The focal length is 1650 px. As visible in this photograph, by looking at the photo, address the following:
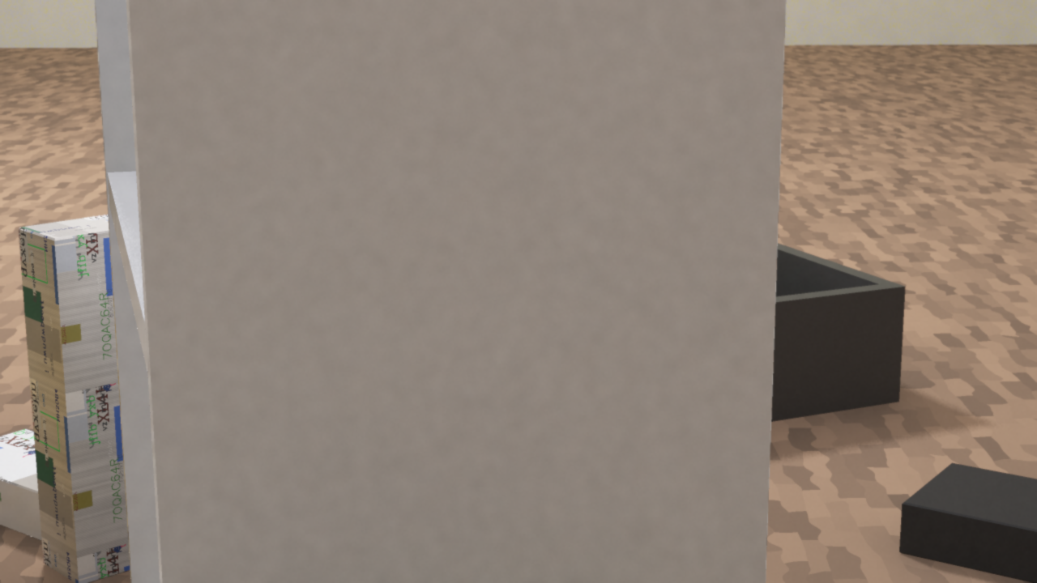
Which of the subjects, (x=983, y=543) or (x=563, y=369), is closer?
(x=563, y=369)

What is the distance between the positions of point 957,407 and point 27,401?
586 mm

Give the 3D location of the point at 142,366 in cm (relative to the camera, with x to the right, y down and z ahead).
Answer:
(-16.1, 3.2, 70.9)

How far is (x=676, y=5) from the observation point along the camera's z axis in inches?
17.38

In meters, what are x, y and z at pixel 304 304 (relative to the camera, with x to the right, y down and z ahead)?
(-0.056, 0.003, 0.432)

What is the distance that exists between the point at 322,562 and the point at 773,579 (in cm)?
37.5

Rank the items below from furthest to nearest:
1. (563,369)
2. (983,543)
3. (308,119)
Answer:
(983,543) > (563,369) > (308,119)

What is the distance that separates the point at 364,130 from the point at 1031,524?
1.538 ft

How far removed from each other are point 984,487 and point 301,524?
474 mm

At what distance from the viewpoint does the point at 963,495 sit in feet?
2.654

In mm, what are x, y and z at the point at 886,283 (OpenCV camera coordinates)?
(230, -5, 1033)

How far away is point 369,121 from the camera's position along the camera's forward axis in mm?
426

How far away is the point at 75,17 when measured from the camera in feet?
11.111

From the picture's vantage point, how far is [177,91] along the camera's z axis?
41.1 cm

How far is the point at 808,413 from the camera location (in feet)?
3.333

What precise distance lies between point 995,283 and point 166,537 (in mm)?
1039

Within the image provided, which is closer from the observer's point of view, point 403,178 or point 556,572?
point 403,178

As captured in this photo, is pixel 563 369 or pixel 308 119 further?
pixel 563 369

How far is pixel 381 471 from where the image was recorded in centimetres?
44.9

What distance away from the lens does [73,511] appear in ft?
2.499

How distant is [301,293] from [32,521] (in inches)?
17.71

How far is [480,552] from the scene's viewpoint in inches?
18.20

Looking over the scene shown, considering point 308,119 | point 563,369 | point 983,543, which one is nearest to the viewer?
point 308,119
